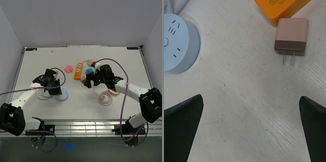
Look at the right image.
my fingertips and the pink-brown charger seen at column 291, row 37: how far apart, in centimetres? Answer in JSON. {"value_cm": 11.0}
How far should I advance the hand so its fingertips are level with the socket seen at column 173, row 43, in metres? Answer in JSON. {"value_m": 0.140}
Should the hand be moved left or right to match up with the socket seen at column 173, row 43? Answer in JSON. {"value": "left"}
